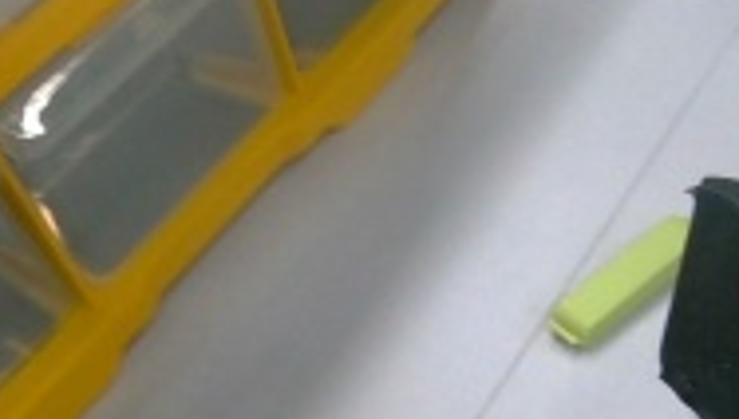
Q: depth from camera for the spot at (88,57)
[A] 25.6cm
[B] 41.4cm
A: A
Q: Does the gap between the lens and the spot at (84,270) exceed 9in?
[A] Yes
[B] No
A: A
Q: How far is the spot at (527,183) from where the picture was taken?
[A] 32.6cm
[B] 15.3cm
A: A
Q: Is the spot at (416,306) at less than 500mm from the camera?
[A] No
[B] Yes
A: B
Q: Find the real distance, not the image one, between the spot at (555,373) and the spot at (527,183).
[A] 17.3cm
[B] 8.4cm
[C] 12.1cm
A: B
